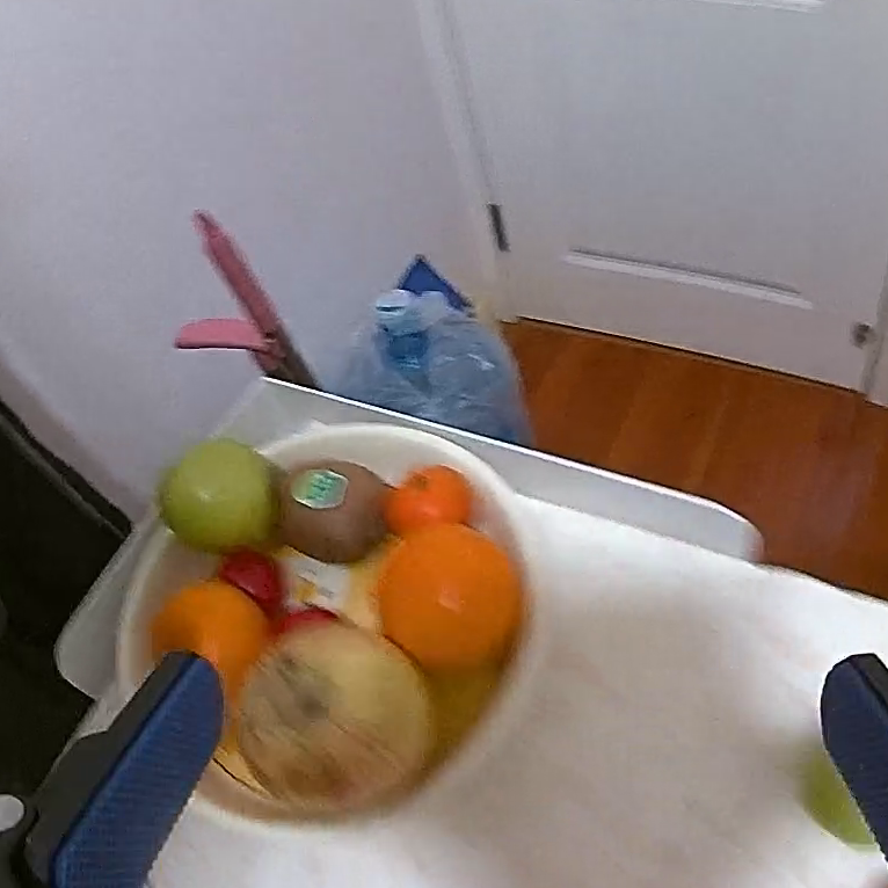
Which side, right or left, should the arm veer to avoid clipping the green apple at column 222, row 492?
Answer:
Right.
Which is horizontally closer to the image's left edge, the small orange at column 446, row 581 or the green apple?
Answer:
The green apple.
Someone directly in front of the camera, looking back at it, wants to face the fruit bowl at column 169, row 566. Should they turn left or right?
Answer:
Right.
